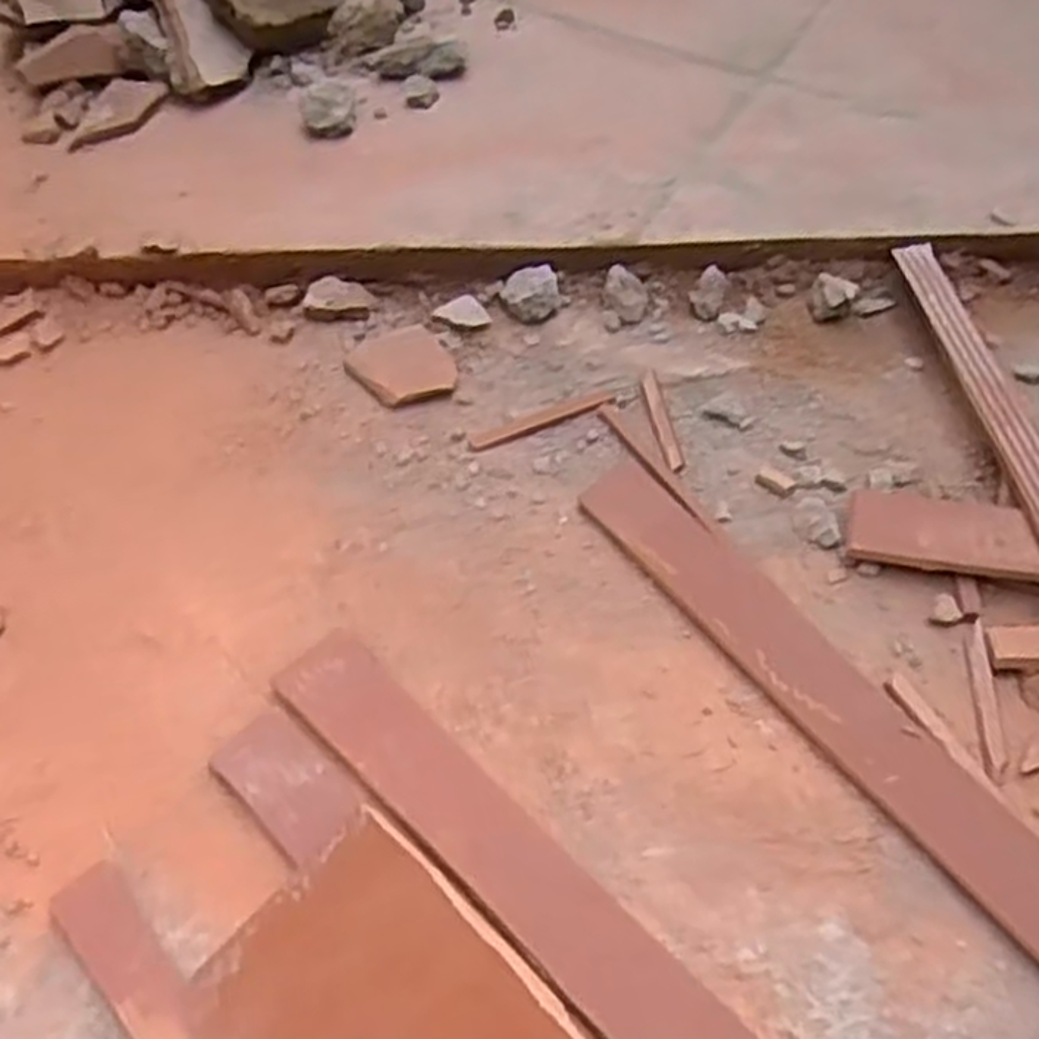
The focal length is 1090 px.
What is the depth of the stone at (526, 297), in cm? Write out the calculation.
Edges: (499, 295), (560, 295)
Real size ≈ 5.2 cm
Size in the image = 560 − 499 = 61 px
Distance from the camera = focal length × real size / size in the image = 1090 × 5.2 / 61 = 92.9 cm
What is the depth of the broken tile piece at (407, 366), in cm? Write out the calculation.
Edges: (355, 380), (450, 354)
Real size ≈ 8.0 cm
Size in the image = √((450 − 355)² + (380 − 354)²) = 98 px
Distance from the camera = focal length × real size / size in the image = 1090 × 8.0 / 98 = 89.0 cm
